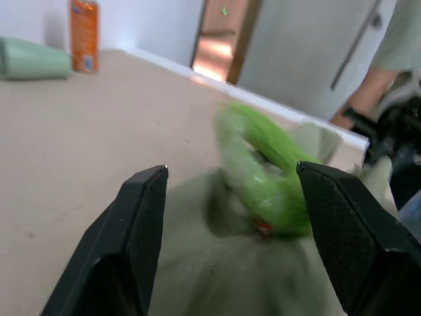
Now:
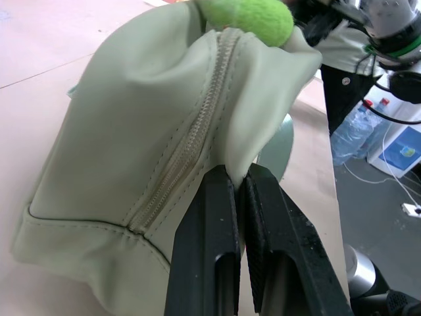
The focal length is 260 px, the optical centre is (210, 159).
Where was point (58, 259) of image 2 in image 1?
out of view
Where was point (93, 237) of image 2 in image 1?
out of view
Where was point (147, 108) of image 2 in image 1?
out of view
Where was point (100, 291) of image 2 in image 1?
out of view
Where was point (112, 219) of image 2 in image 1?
out of view
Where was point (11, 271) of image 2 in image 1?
out of view
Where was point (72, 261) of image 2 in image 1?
out of view
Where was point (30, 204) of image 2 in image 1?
out of view
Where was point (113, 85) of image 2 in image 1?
out of view
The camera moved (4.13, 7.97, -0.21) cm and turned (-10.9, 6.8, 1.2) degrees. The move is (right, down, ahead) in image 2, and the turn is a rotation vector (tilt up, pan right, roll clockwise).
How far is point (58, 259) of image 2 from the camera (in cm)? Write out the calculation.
In image 1: out of view, so can't triangulate
Estimated depth ≈ 11.6 cm
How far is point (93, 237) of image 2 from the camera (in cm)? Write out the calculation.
In image 1: out of view, so can't triangulate
Estimated depth ≈ 10.9 cm
